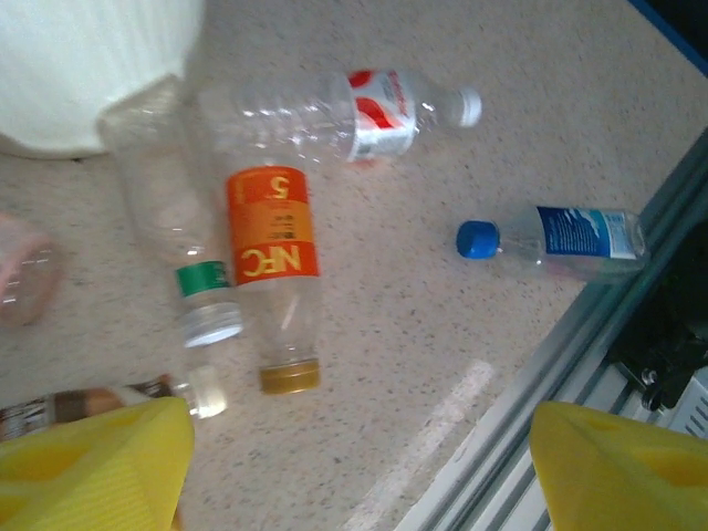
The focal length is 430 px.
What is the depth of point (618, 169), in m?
0.44
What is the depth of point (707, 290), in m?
0.36
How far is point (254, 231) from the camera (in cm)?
27.7
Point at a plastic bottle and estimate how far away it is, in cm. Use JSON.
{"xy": [583, 243], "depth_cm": 33.4}
